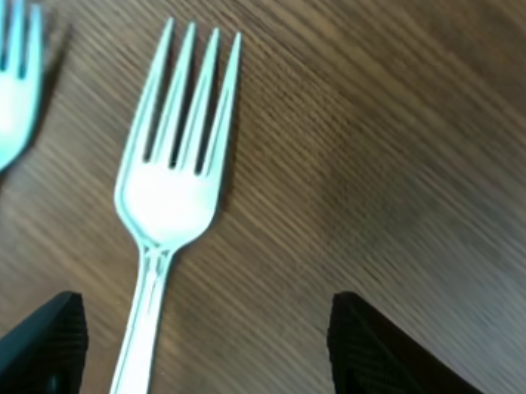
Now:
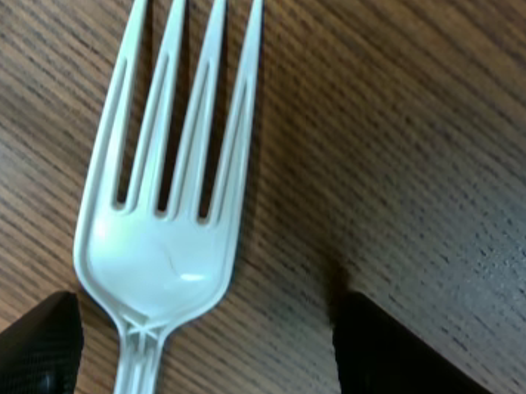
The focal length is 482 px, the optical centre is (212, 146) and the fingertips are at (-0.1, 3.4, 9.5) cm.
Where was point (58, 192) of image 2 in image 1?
[104, 158]
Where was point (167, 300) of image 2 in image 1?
[172, 232]
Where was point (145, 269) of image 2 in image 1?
[160, 206]
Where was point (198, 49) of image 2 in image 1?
[200, 66]
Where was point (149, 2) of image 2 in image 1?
[172, 37]
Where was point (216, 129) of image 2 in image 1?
[209, 117]
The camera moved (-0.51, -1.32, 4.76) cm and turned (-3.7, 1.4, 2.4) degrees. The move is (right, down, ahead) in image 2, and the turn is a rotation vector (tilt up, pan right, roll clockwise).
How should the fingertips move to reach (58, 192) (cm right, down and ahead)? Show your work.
Match in image 1: (104, 158)
Lens distortion: small
With the camera's turn undone = (104, 158) rotated by (3.7, -1.4, -2.4) degrees = (91, 132)
Disparity in y = 132 - 192 = -60 px
Pixels from centre = 132 - 146 = -14 px
Depth = (focal length · move down - pixels from centre · move ahead) / disparity = (482 · (-1.32) - (-14) · 4.76) / (-60) = (-636.24 - (-66.64)) / (-60) = -569.6 / (-60) = 9.5 cm
Right of the camera = (x - centre x) · depth / focal length = (58 - 212) · 9.5 / 482 = -3.0 cm
Down from the camera = (y - centre y) · depth / focal length = (192 - 146) · 9.5 / 482 = 0.9 cm
Offset = (right, down, depth) - fingertips = (-3.0, 0.9, 9.5) - (-0.1, 3.4, 9.5) = (-2.9, -2.5, 0.0) cm
Between the fingers? no
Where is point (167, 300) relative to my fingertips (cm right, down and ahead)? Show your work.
Match in image 1: (172, 232)
Lens distortion: small
With the camera's turn undone = (172, 232) rotated by (3.7, -1.4, -2.4) degrees = (164, 202)
Disparity in y = 202 - 300 = -98 px
Pixels from centre = 202 - 146 = 56 px
Depth = (focal length · move down - pixels from centre · move ahead) / disparity = (482 · (-1.32) - 56 · 4.76) / (-98) = (-636.24 - 266.56) / (-98) = -902.8 / (-98) = 9.2 cm
Right of the camera = (x - centre x) · depth / focal length = (167 - 212) · 9.2 / 482 = -0.9 cm
Down from the camera = (y - centre y) · depth / focal length = (300 - 146) · 9.2 / 482 = 2.9 cm
Offset = (right, down, depth) - fingertips = (-0.9, 2.9, 9.2) - (-0.1, 3.4, 9.5) = (-0.8, -0.5, -0.3) cm
Between the fingers? yes
